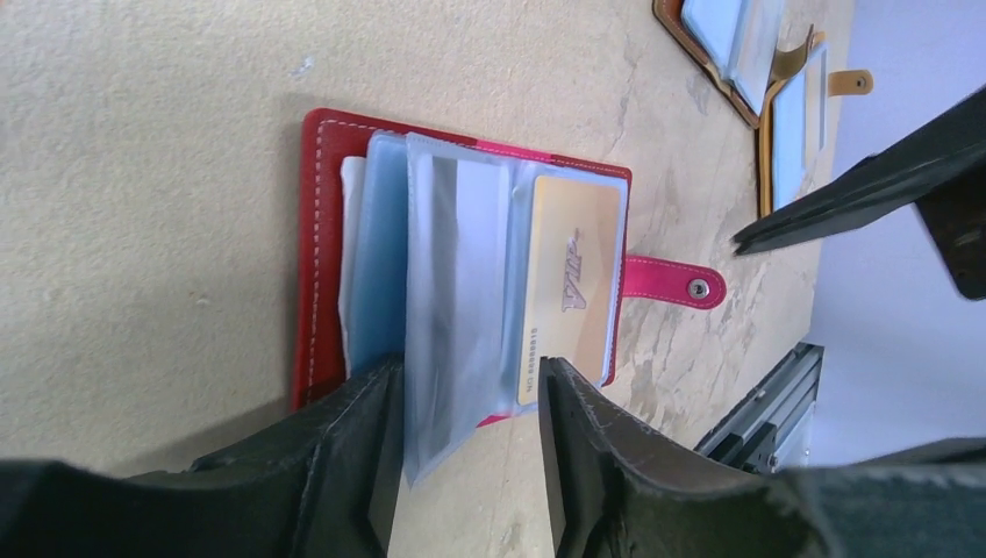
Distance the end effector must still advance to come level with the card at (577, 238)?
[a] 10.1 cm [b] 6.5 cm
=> b
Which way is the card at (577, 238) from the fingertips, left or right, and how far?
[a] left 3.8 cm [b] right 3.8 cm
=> b
